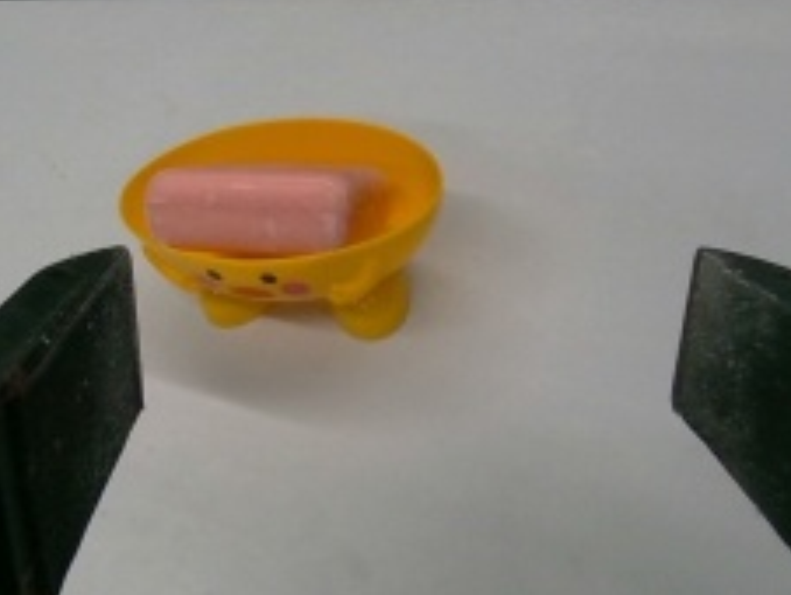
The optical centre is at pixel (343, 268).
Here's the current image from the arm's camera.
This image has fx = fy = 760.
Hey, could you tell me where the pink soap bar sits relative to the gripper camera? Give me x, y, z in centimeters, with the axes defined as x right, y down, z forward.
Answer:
(-2.8, -1.9, 25.0)
